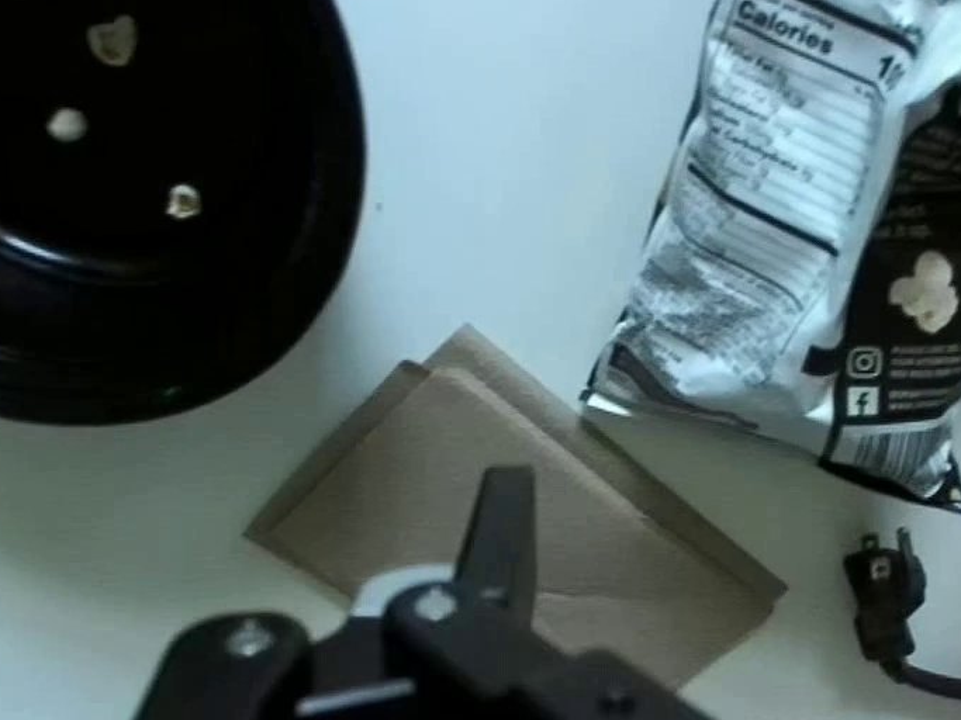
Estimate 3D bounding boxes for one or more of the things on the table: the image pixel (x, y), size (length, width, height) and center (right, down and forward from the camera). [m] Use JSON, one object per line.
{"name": "black power plug", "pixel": [888, 585], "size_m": [0.047, 0.024, 0.023], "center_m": [0.144, 0.082, 0.356]}

